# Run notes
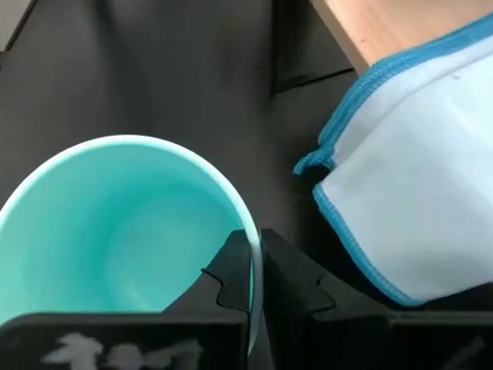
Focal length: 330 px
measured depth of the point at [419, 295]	0.153 meters
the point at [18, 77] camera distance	0.388 meters
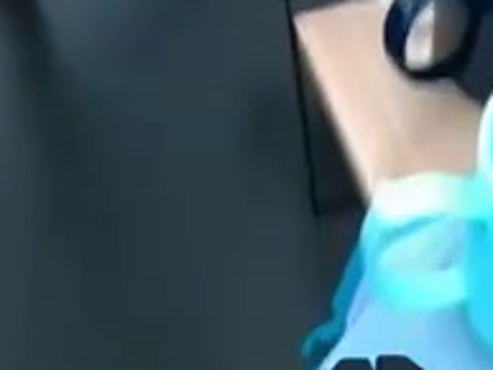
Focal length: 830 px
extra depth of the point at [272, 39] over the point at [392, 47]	0.304 meters
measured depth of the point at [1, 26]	0.697 meters
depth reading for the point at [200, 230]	0.540 meters
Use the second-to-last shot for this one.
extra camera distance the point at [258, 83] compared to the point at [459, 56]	0.202 meters
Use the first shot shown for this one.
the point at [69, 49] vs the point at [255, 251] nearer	The point at [255, 251]
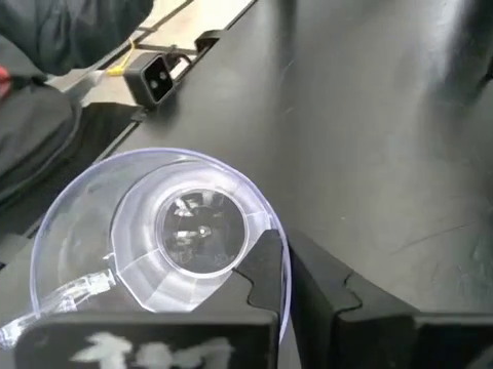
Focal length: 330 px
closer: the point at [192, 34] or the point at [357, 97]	The point at [357, 97]
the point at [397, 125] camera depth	0.322 meters
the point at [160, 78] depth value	0.387 meters
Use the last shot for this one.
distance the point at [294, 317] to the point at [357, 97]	0.318 meters
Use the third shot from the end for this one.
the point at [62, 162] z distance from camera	0.101 meters
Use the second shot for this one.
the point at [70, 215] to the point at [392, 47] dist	0.295 meters
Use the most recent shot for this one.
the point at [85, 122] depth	0.783 meters
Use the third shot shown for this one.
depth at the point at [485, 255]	0.226 meters
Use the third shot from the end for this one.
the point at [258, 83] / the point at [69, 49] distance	0.249 meters
